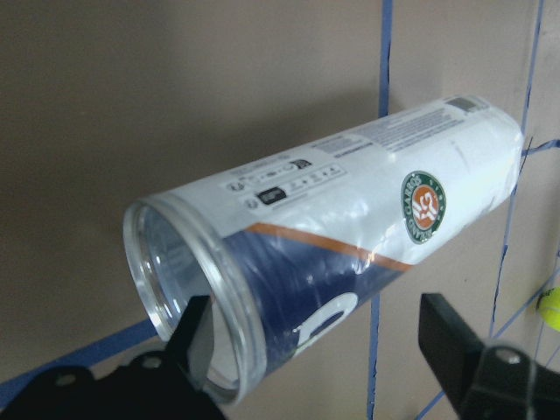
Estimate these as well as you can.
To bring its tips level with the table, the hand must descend 2 inches.
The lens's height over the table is 6 inches.
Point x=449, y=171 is 3 inches above the table.
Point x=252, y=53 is 0 inches above the table.
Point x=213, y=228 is 2 inches above the table.
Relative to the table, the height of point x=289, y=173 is 2 inches.
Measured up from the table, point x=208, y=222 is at 2 inches.
